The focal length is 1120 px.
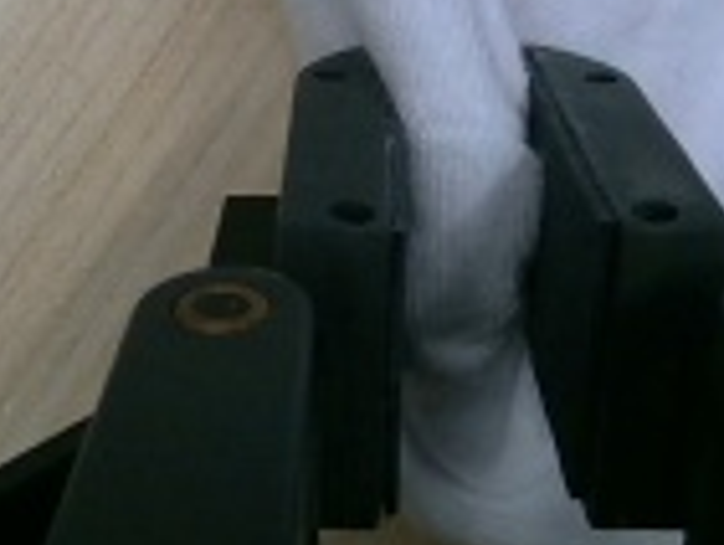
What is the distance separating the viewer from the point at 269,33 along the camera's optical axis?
0.370 feet

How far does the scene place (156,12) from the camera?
112 mm

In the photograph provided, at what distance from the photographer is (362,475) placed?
7.9cm

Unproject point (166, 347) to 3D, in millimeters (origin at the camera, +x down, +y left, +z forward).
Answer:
(4, 11, 67)

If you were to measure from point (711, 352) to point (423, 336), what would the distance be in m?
0.024

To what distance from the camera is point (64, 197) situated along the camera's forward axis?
4.31 inches

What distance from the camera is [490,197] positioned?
0.283 ft

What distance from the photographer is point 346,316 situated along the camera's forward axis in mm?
75

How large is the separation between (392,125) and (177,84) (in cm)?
3.3

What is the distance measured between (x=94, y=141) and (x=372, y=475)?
49 mm

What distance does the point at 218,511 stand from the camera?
2.26 inches

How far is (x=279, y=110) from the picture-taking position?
113 millimetres

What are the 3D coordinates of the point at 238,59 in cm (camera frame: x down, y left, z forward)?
(-2.2, 1.2, 11.2)

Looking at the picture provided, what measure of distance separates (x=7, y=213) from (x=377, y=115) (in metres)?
0.043

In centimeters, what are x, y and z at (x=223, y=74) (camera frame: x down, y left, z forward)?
(-2.0, 1.4, 11.2)

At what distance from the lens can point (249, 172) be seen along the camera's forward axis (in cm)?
11.2

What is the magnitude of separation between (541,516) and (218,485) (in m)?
0.050
